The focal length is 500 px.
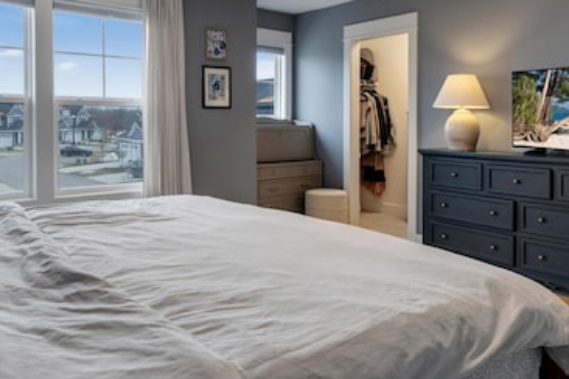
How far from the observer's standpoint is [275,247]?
5.54 ft

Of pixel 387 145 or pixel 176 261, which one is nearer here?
pixel 176 261

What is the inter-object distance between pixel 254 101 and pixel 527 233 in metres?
2.47

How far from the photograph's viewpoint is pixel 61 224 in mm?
2025

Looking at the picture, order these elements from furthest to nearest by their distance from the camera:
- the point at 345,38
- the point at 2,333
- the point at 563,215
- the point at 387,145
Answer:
the point at 387,145
the point at 345,38
the point at 563,215
the point at 2,333

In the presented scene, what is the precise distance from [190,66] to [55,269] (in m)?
3.16

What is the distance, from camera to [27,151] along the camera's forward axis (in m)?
3.47

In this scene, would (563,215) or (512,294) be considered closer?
(512,294)

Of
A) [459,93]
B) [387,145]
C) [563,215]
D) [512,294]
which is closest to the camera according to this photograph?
[512,294]

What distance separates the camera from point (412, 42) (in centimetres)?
454

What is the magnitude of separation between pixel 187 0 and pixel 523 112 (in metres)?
2.77

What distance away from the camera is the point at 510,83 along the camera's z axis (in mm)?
3985

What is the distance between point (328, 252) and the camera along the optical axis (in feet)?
5.39

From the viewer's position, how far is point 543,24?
376 centimetres

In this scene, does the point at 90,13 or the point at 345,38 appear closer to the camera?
the point at 90,13

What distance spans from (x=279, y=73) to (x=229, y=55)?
4.64 ft

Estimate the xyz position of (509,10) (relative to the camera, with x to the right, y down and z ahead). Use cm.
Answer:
(173, -140, 391)

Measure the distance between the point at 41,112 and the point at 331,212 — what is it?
285cm

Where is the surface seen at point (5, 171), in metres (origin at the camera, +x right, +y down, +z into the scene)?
(-1.98, -0.13, 3.40)

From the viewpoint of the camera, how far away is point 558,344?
1.39 m

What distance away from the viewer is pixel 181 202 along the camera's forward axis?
255 centimetres

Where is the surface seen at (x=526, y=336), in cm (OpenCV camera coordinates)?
(59, 35, 130)

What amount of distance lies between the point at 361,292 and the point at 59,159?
3.04 metres
